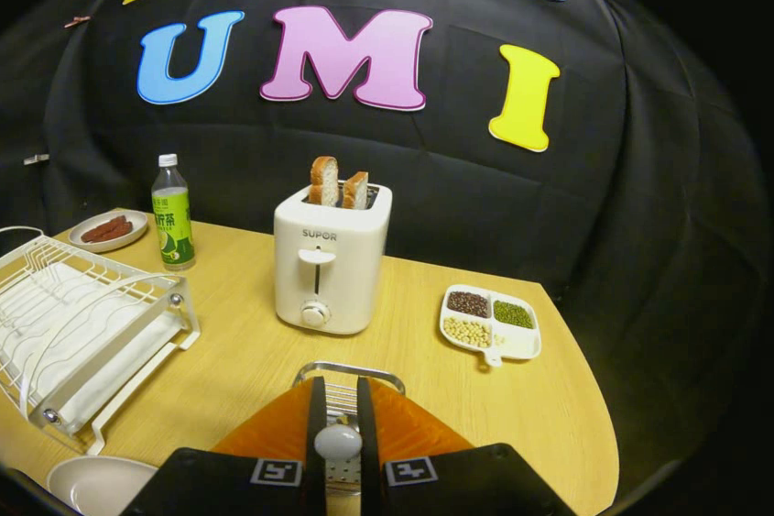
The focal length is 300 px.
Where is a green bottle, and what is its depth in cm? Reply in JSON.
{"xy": [171, 190], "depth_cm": 38.9}
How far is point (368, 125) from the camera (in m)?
0.559
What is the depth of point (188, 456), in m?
0.061
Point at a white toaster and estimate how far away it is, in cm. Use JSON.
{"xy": [330, 237], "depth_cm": 30.1}
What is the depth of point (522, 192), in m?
0.603
